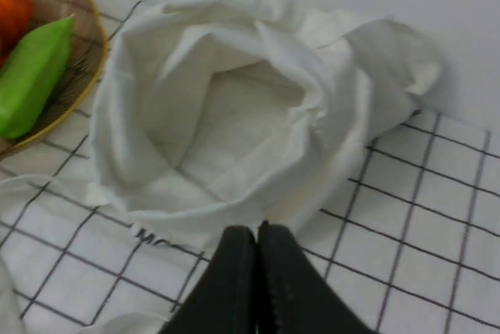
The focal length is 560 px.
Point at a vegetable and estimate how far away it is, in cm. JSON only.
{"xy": [14, 100], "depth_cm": 45.0}
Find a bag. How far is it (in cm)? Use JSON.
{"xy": [254, 86], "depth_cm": 51.6}
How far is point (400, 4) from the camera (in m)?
0.439
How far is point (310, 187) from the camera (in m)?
0.430
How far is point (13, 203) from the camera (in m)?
0.444
